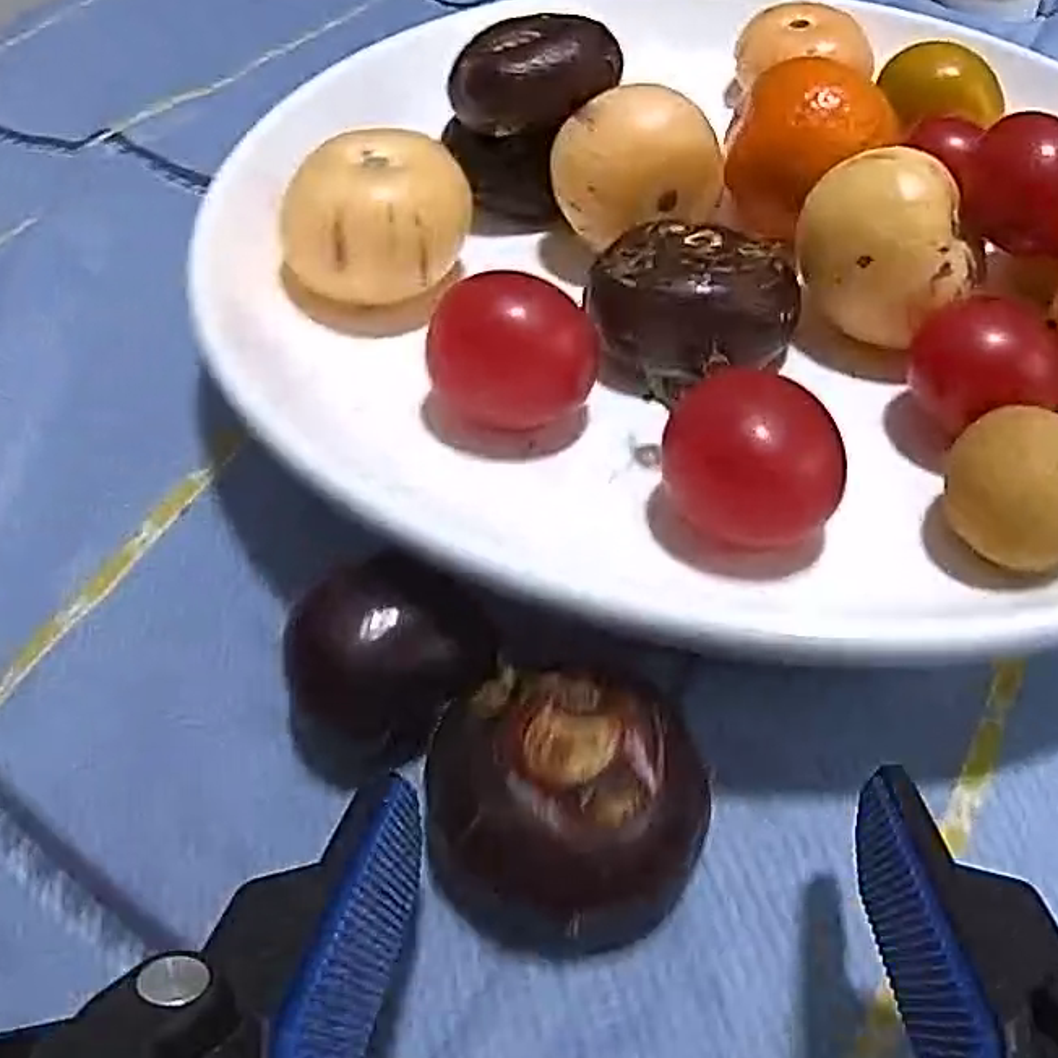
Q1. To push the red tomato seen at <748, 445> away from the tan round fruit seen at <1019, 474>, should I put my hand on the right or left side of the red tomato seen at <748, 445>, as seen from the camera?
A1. right

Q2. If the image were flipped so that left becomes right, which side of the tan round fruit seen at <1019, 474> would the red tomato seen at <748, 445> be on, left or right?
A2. right

